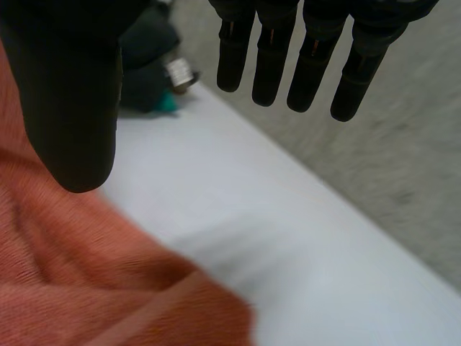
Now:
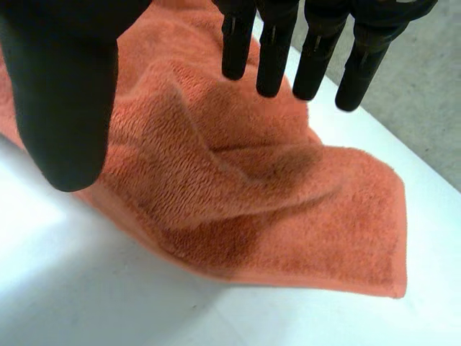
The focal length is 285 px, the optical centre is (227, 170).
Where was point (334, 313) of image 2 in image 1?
out of view
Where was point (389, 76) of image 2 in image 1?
[425, 211]
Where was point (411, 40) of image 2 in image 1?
[445, 176]
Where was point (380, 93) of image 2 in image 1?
[417, 229]
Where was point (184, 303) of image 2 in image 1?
out of view
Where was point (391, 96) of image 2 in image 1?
[431, 234]
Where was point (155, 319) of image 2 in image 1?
out of view
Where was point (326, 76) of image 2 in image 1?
[351, 206]
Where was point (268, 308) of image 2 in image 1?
out of view
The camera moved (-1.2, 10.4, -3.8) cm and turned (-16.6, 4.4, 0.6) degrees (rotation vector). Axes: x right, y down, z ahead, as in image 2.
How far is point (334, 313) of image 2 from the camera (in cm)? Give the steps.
Same point in image 1: out of view, so can't triangulate
Estimated depth ≈ 19.5 cm
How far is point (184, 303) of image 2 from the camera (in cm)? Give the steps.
Same point in image 1: out of view, so can't triangulate
Estimated depth ≈ 15.6 cm
